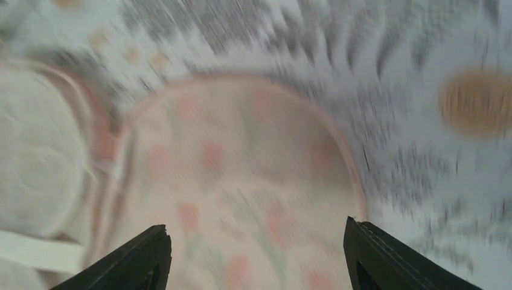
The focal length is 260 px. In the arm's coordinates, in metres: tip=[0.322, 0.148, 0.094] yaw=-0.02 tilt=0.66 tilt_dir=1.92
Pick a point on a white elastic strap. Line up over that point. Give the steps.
White elastic strap: pixel (52, 256)
Where the gripper would land: (296, 217)
Error right in the picture: about -0.193 m
Error up in the picture: about -0.034 m
Picture right, in the arm's axes = (cos(yaw), sin(yaw)) = (cos(-0.02), sin(-0.02)) = (1.000, -0.020)
Picture up, in the arm's axes = (-sin(yaw), cos(yaw)) = (0.020, 1.000)
Move = error right * picture right + error up * picture up = -0.193 * (1.000, -0.020) + (-0.034) * (0.020, 1.000) = (-0.194, -0.030) m
New position = tip + move = (0.322, 0.148) + (-0.194, -0.030) = (0.128, 0.118) m
Length of the move = sqrt((-0.194)^2 + (-0.030)^2) = 0.196 m
Lined up to begin with (within 0.02 m)? 0.196 >= 0.02, so no
